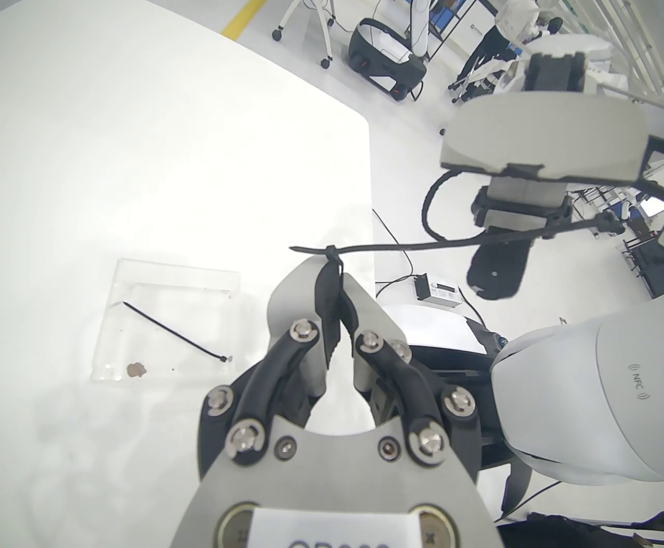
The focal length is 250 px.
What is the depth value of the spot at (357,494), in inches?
2.0 inches
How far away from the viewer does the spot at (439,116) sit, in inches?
100.6 inches
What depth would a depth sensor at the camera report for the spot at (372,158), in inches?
68.2 inches
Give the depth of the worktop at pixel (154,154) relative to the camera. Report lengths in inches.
10.9 inches
